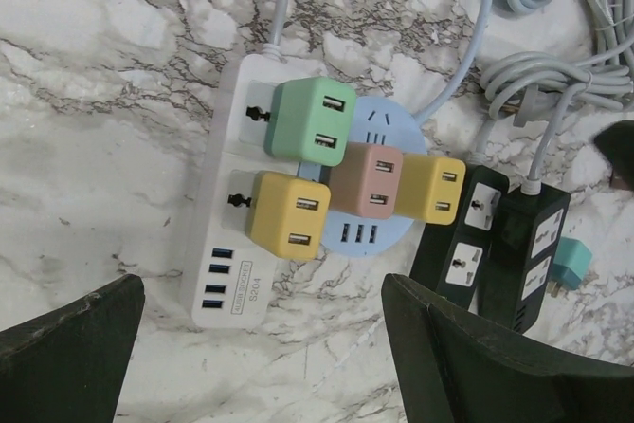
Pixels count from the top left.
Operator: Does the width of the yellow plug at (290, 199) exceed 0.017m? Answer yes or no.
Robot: yes
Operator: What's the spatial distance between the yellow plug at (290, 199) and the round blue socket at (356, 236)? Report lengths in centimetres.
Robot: 10cm
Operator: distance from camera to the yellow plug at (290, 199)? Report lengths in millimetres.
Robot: 197mm
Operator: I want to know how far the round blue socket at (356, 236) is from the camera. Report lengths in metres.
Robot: 0.28m
